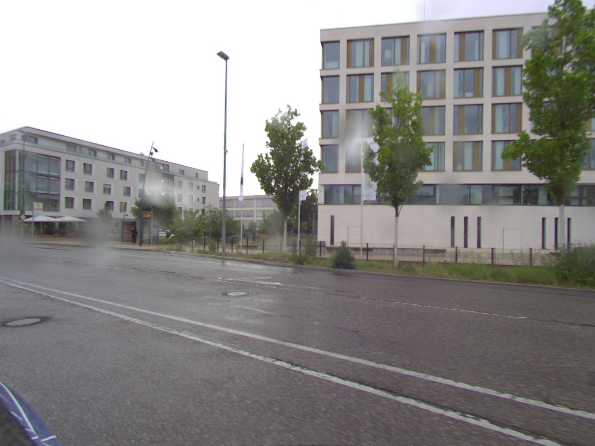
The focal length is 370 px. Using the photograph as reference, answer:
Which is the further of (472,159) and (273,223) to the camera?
(273,223)

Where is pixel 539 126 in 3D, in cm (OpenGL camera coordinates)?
(668, 258, -993)

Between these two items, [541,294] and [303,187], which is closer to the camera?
[541,294]

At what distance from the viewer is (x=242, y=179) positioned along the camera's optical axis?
1036 inches

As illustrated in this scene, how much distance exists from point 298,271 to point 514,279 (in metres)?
6.95

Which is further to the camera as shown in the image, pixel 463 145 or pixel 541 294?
pixel 463 145

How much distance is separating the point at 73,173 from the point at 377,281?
67739 mm

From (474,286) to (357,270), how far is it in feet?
12.8

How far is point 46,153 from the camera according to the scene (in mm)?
59674

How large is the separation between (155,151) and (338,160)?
54.0 ft

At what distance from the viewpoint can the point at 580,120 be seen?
29.3 ft

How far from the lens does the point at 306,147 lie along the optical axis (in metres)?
15.7

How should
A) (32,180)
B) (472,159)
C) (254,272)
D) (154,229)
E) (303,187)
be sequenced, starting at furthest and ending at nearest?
(32,180), (154,229), (472,159), (303,187), (254,272)

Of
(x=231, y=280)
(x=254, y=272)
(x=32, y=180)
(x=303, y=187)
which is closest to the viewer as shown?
(x=231, y=280)

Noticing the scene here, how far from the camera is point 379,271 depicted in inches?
466

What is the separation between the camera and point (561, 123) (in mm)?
9445

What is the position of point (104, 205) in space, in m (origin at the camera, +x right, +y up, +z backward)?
(-35.26, 3.15, -69.58)

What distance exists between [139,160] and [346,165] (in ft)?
193

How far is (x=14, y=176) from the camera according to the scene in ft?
184

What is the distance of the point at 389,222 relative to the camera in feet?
112

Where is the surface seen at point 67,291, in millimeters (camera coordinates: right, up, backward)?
(-5697, -1654, -9460)

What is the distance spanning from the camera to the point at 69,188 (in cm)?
6357

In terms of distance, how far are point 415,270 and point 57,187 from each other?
66.5 m
